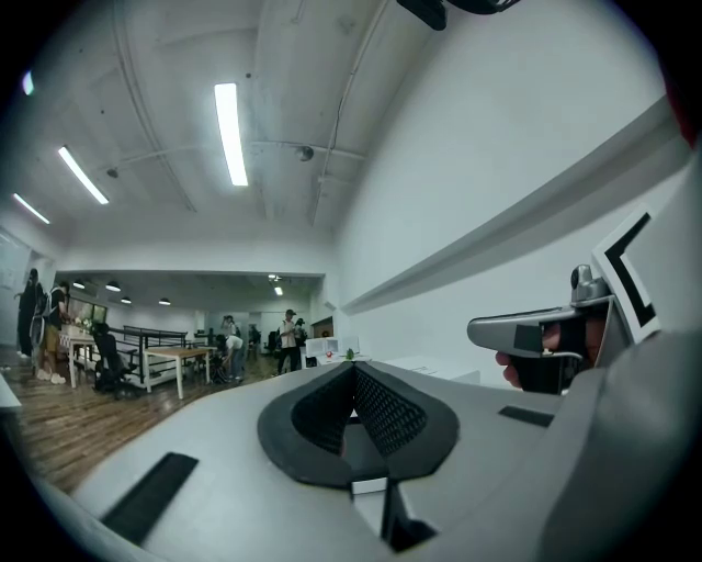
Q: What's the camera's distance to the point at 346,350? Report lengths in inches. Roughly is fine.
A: 82 in, roughly.
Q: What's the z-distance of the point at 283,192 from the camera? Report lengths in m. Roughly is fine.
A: 2.37 m.
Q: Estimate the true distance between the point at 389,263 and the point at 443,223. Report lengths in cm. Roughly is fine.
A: Around 56 cm, point to point.
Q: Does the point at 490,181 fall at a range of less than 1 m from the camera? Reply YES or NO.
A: YES
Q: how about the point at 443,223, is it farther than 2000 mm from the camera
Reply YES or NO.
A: NO
